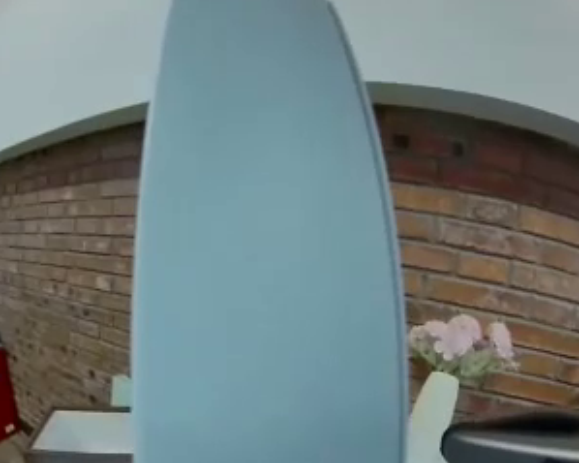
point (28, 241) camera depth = 89.5 cm
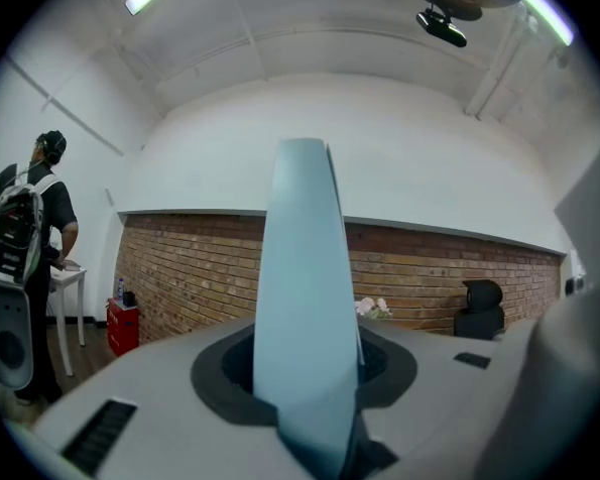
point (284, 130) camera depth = 90.8 cm
